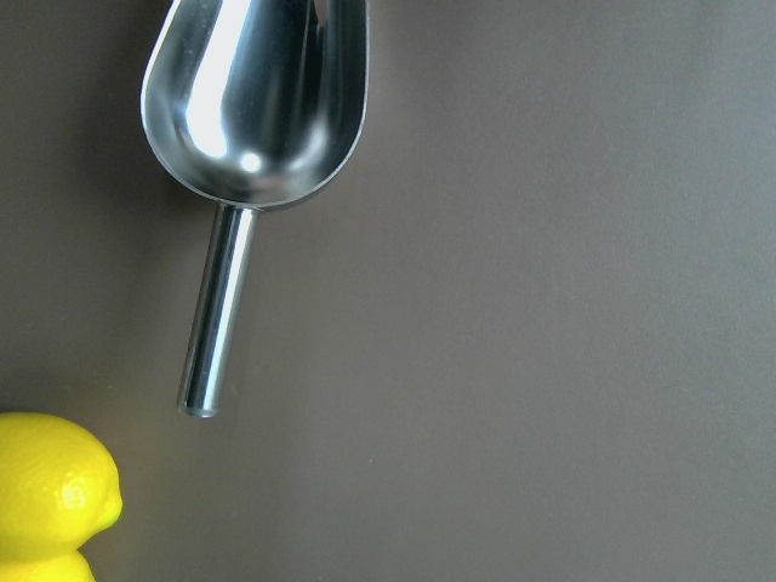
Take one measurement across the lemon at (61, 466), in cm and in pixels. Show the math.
True size: about 6.4 cm
Endpoints: (61, 418), (61, 554)
Apparent size = 554 - 418 = 136 px
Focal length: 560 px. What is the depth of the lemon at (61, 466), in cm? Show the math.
Distance from the camera = focal length * true size / apparent size = 560 * 6.4 / 136 = 26.4 cm
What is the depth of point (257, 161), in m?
0.27
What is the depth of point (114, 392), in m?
0.31
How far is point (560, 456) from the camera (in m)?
0.31
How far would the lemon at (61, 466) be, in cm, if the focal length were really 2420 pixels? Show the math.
Distance from the camera = focal length * true size / apparent size = 2420 * 6.4 / 136 = 113.9 cm
